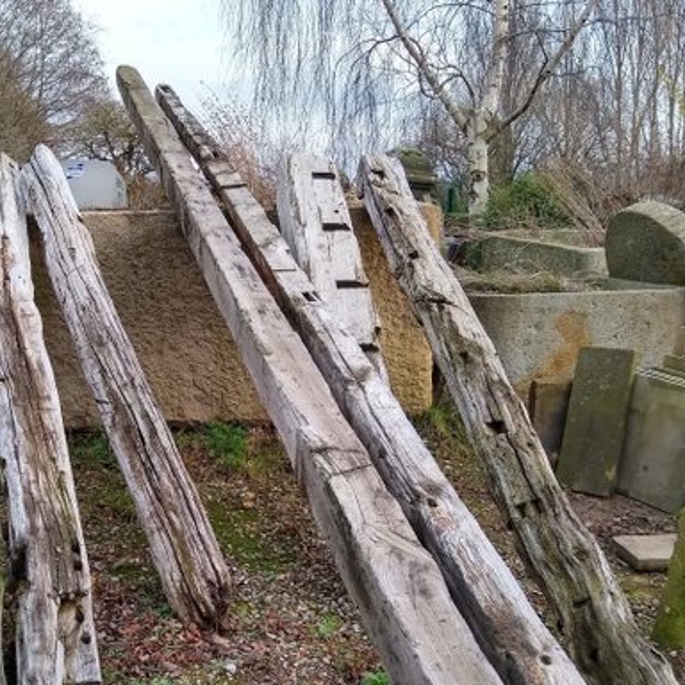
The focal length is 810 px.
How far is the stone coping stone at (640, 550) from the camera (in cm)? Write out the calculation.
Endpoints: (611, 541), (676, 539)
True span ≈ 24.4 cm
Span in the image = sqrt((676 - 611)^2 + (541 - 539)^2) = 65 px
Distance from the camera = focal length * true span / span in the image = 810 * 24.4 / 65 = 304.1 cm
